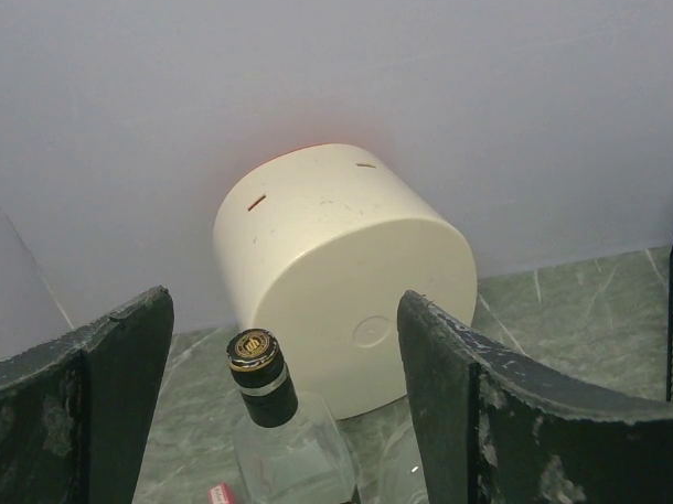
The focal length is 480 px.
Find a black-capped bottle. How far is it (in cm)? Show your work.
Location: (289, 446)
Edges: (234, 434), (328, 410)
Apparent span = sqrt((328 - 234)^2 + (434 - 410)^2) = 97 px
Actual span: about 6.0 cm
Depth = focal length * actual span / apparent span = 480 * 6.0 / 97 = 29.7 cm
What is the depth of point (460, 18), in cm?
48.3
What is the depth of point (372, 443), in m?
0.491
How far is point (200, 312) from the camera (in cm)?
68.2
